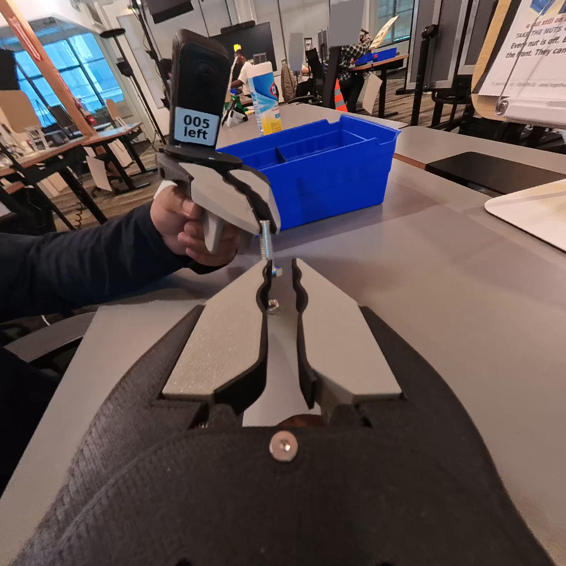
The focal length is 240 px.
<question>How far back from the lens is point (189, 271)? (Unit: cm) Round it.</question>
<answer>About 36 centimetres.</answer>
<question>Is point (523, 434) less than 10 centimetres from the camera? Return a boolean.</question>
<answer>False</answer>
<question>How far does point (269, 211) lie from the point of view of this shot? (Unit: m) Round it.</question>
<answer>About 0.16 metres.</answer>
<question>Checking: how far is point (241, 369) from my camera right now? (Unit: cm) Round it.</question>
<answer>About 7 centimetres.</answer>
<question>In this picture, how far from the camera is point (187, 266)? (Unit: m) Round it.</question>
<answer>About 0.33 metres.</answer>
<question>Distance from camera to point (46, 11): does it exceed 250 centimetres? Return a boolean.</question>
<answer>True</answer>
